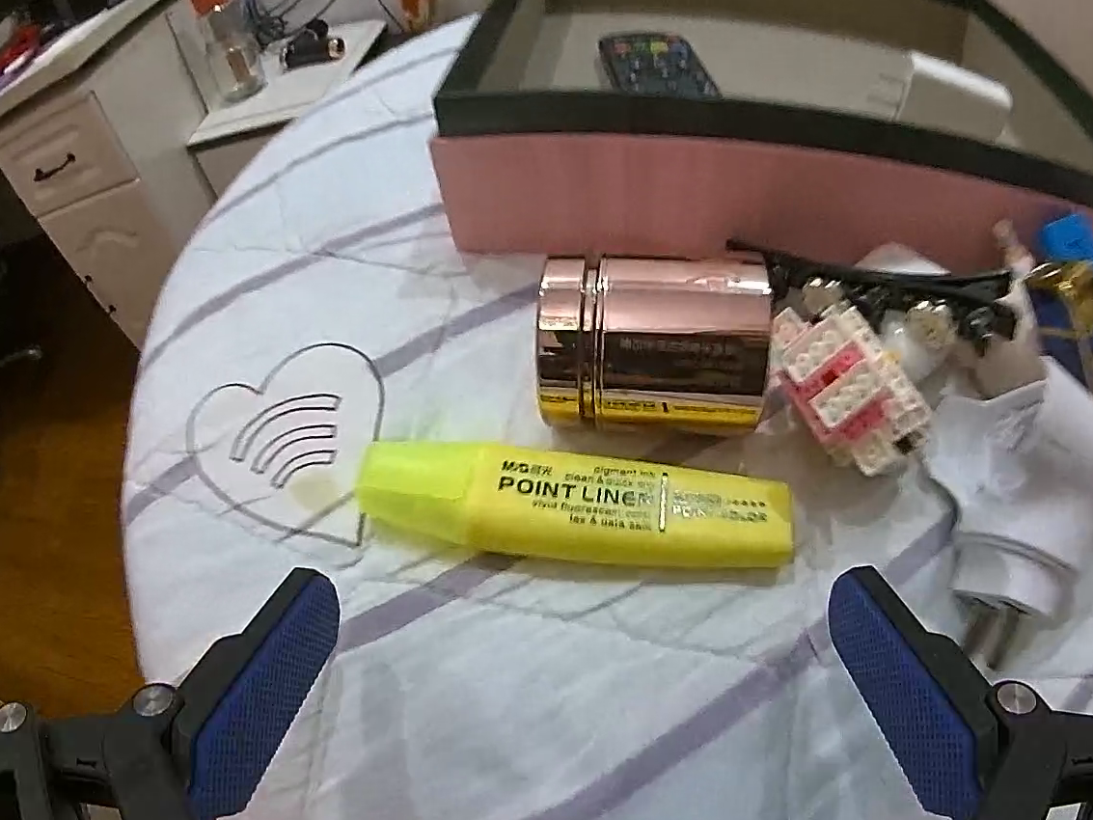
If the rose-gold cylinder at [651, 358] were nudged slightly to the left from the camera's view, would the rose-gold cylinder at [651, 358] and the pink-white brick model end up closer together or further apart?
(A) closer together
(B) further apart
B
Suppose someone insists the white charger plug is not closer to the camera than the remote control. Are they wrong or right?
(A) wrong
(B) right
A
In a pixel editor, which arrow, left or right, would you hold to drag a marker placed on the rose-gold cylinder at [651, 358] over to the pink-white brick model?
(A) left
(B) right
B
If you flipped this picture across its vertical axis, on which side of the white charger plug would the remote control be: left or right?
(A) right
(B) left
A
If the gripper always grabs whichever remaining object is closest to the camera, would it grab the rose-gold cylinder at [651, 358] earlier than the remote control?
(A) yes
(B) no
A
